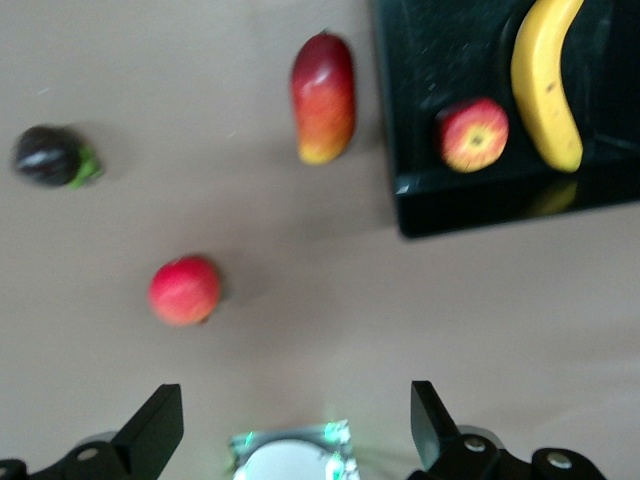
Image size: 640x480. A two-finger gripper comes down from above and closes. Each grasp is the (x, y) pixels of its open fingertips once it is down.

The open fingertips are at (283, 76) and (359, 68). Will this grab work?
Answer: Yes

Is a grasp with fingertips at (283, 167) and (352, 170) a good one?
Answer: No

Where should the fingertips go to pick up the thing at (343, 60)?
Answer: [[284, 84], [362, 89]]

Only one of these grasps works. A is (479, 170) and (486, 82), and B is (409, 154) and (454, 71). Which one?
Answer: A

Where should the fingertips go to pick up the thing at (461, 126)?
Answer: [[441, 170], [489, 90]]

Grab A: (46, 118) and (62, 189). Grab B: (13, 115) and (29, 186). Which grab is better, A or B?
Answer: A

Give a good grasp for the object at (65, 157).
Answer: [[23, 116], [84, 194]]

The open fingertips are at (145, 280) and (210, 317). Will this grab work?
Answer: Yes

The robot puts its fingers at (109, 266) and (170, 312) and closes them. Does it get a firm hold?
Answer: No

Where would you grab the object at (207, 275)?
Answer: [[150, 272], [221, 304]]

